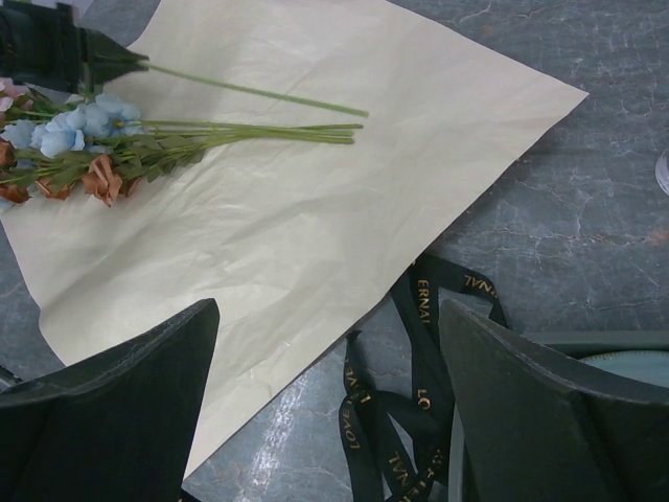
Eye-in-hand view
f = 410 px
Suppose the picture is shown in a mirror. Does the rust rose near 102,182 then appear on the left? No.
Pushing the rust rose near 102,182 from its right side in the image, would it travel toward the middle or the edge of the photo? The edge.
